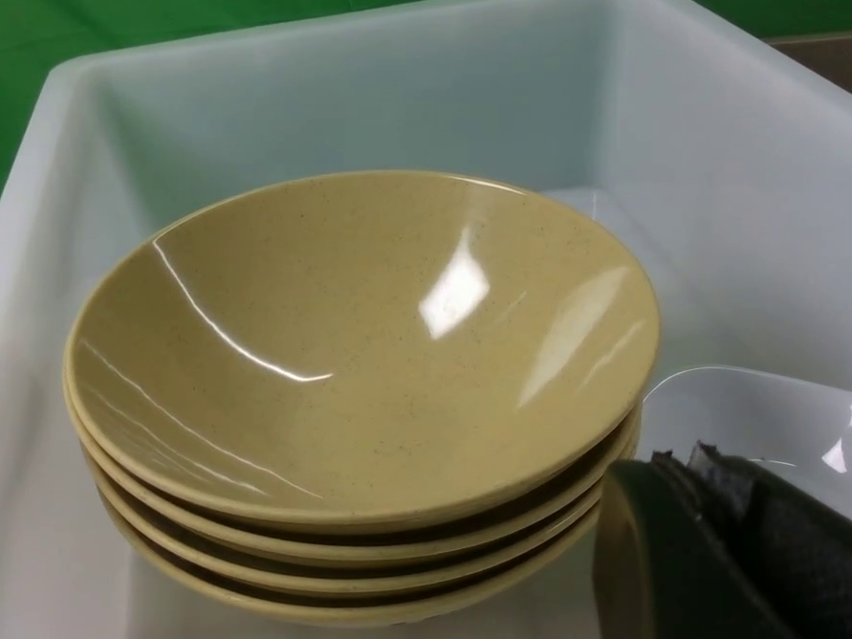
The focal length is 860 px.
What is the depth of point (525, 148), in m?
0.635
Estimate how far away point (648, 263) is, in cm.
56.5
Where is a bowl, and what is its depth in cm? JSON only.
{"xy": [360, 350], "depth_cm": 41.9}
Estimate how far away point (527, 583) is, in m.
0.369
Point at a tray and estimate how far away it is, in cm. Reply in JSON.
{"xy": [580, 90], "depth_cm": 61.8}
